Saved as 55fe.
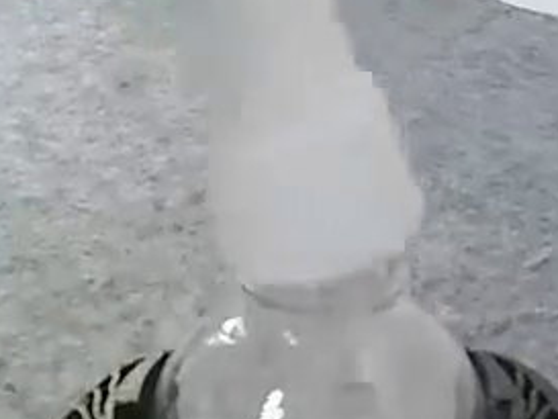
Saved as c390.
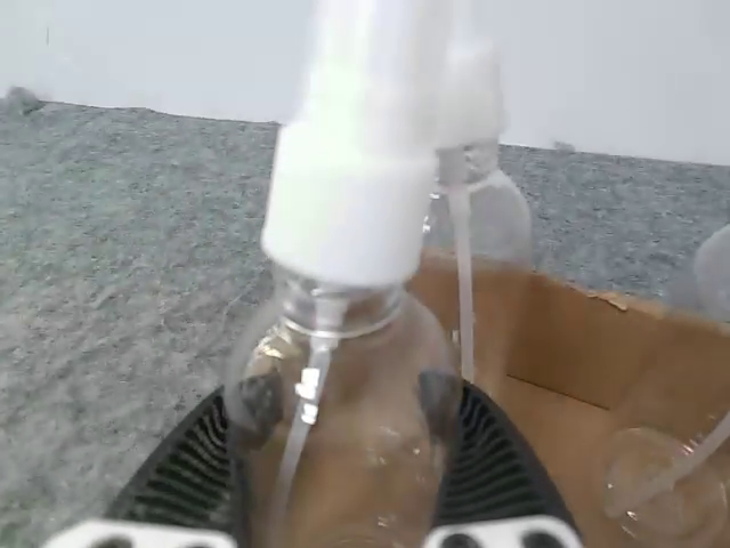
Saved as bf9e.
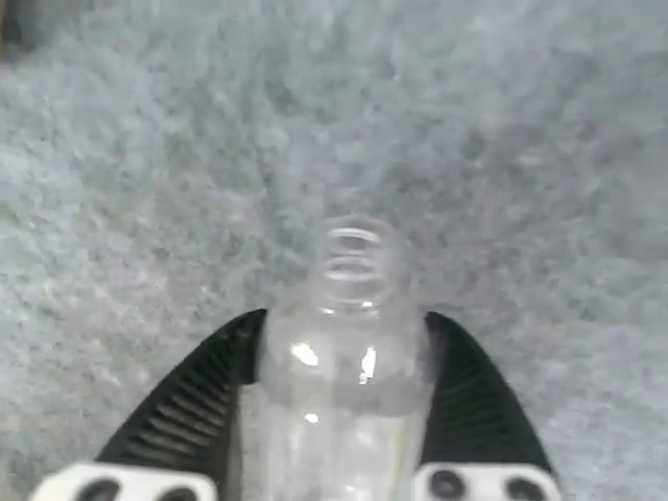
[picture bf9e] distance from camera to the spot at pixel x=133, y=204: 12.8 cm.
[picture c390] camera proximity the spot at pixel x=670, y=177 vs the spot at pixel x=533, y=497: The spot at pixel x=533, y=497.
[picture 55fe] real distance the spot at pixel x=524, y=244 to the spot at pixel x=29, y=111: 23.8 cm.
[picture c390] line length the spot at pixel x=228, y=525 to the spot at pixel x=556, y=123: 25.5 cm.
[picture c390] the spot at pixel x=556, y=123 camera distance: 27.3 cm.
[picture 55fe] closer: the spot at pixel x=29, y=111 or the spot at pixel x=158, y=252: The spot at pixel x=158, y=252.
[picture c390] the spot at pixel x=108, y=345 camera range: 20.5 cm.
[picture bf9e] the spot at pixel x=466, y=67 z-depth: 10.6 cm.
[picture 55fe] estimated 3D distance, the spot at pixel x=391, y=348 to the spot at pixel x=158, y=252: 27.2 cm.
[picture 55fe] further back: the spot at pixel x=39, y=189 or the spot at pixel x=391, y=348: The spot at pixel x=39, y=189.
